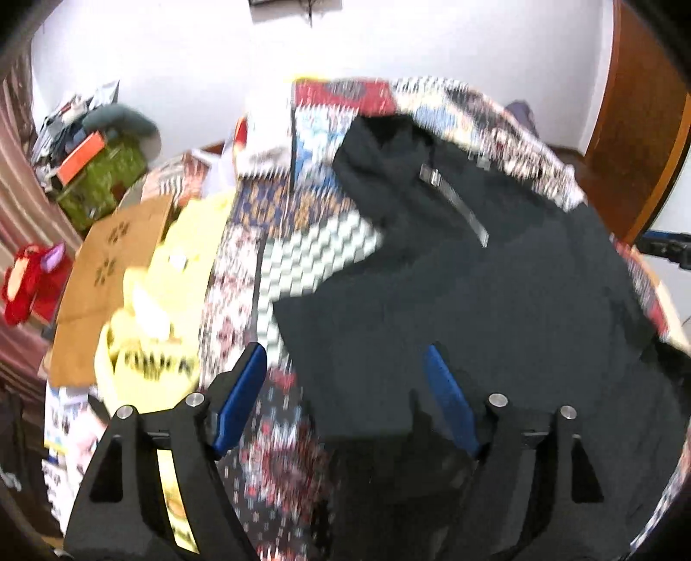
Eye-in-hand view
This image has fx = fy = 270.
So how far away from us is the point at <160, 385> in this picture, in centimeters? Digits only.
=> 20.7
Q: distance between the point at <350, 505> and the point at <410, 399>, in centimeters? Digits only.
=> 11.1
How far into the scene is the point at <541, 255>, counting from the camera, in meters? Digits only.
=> 0.243
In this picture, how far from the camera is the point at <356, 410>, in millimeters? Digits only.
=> 196
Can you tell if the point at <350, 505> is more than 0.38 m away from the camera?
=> no
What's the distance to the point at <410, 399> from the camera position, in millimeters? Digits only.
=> 193
